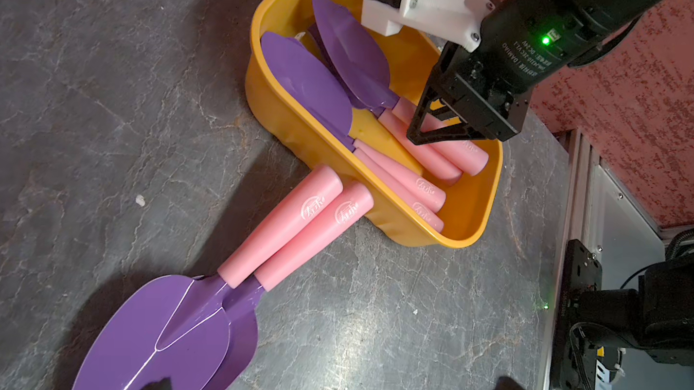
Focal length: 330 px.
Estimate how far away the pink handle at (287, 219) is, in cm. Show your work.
Actual size ~ 10.1 cm
Edge pixels: (225, 280), (335, 173)
Size in the image = sqrt((335 - 225)**2 + (280 - 173)**2) = 153 px
Depth = focal length * actual size / size in the image = 330 * 10.1 / 153 = 21.8 cm
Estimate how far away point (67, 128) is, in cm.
21.2
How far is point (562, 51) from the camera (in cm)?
19.7
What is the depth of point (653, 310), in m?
0.333
